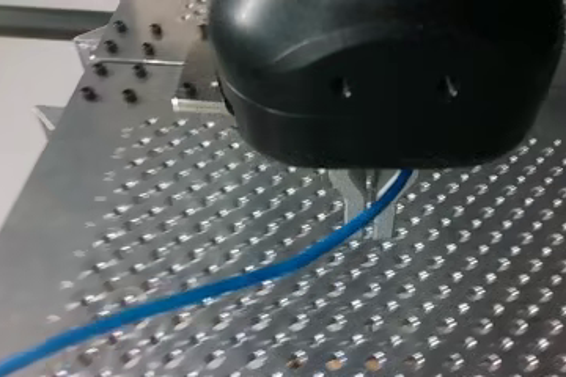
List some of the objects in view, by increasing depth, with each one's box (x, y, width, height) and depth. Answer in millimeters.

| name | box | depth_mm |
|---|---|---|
| black bolt | [80, 86, 17, 15] | 345 |
| black bolt | [123, 90, 15, 14] | 347 |
| black bolt | [181, 82, 17, 17] | 355 |
| black bolt | [93, 63, 15, 14] | 363 |
| black bolt | [132, 63, 16, 16] | 367 |
| black bolt | [142, 42, 14, 15] | 385 |
| black bolt | [149, 24, 15, 14] | 405 |
| metal plate | [94, 0, 112, 64] | 406 |

